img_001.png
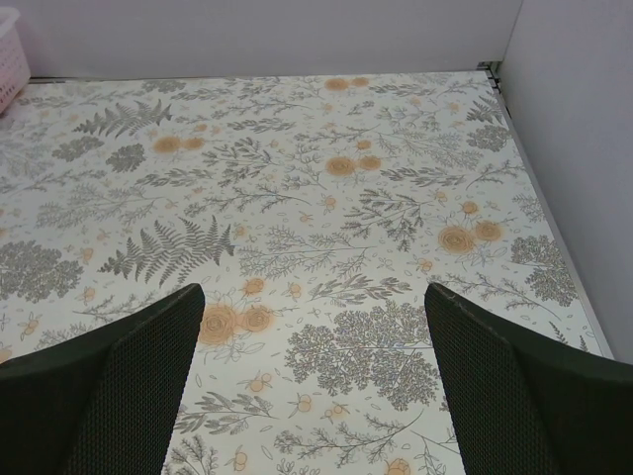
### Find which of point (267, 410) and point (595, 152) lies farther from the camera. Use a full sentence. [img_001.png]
From the camera's viewpoint, the farther of point (267, 410) and point (595, 152) is point (595, 152).

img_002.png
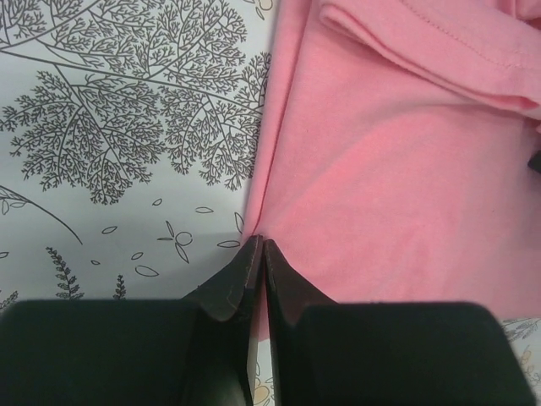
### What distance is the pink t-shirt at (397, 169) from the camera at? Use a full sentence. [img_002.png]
Along the camera's viewing axis, the pink t-shirt at (397, 169) is 0.160 metres out.

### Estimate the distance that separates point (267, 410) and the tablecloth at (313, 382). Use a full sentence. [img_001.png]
The distance of point (267, 410) from the tablecloth at (313, 382) is about 0.047 metres.

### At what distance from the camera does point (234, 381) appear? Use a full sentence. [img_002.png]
The estimated depth of point (234, 381) from the camera is 0.061 metres.

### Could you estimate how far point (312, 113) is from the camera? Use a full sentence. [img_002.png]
Point (312, 113) has a depth from the camera of 0.138 metres.

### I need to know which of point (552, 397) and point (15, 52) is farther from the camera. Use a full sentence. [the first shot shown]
Of point (552, 397) and point (15, 52), the one with the larger depth is point (15, 52).

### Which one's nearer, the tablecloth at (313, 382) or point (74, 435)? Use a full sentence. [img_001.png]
In the depth comparison of the tablecloth at (313, 382) and point (74, 435), the closer one is point (74, 435).

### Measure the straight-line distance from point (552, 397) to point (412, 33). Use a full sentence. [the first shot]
The estimated distance from point (412, 33) to point (552, 397) is 0.694 metres.

